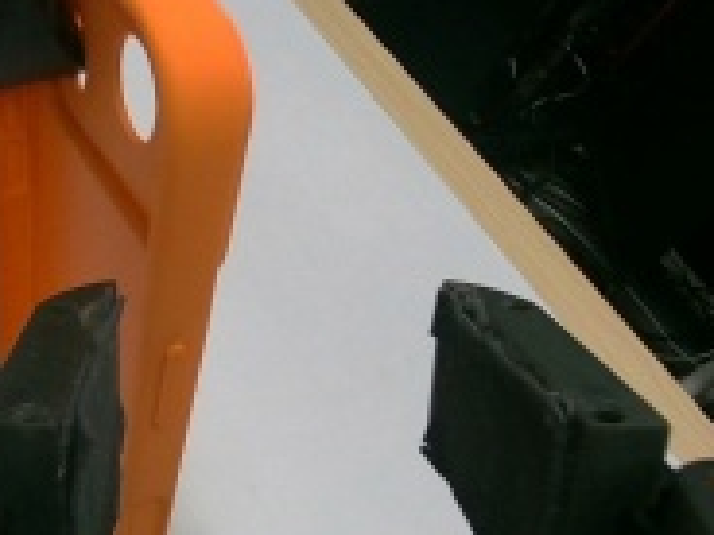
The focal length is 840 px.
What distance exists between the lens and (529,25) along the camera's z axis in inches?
63.51

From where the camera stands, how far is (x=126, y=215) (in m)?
0.140

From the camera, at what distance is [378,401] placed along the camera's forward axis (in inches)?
14.00

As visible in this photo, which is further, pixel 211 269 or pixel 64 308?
pixel 211 269

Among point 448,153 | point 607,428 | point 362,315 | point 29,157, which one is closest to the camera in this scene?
point 607,428

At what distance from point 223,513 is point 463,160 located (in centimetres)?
36.4

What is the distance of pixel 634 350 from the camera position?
0.539 m

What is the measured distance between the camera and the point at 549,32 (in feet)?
6.456

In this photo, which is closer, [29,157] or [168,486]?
[168,486]

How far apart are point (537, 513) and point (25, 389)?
49mm

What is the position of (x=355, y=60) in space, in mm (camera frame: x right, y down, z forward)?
(-4, -146, 607)

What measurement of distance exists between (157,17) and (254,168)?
1.036ft

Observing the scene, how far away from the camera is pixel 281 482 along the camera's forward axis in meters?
0.300

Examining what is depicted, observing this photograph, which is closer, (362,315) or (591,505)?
(591,505)

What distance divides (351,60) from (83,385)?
0.553m

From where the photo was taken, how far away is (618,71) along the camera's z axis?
207.1cm

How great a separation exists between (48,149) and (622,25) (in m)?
2.061

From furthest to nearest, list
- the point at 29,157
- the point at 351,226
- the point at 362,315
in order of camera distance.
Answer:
1. the point at 351,226
2. the point at 362,315
3. the point at 29,157

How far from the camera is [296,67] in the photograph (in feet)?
1.669

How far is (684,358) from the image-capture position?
1.898 metres

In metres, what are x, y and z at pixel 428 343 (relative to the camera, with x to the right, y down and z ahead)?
(0.031, 0.035, 0.401)

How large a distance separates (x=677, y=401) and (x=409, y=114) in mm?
244

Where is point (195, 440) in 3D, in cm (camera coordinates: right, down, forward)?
(-5.7, 6.1, 29.1)
